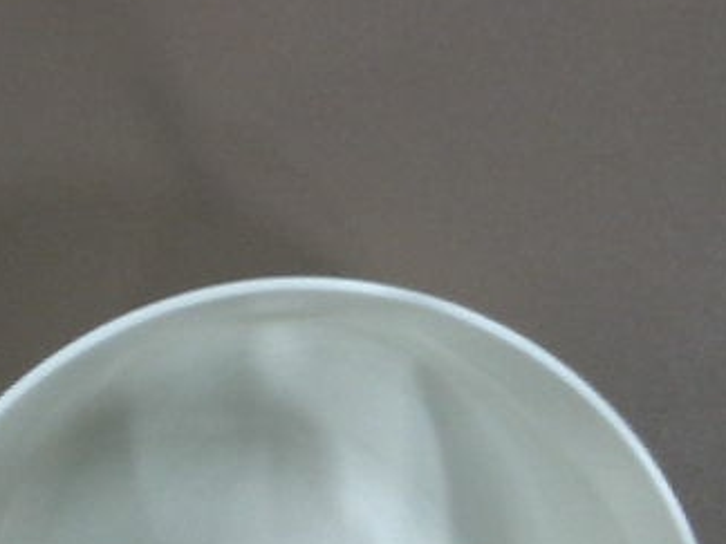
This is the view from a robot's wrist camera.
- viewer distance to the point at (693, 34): 7.8 inches
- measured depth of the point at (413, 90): 7.6 inches
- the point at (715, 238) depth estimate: 8.0 inches
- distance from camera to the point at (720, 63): 7.9 inches
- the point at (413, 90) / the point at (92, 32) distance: 2.3 inches
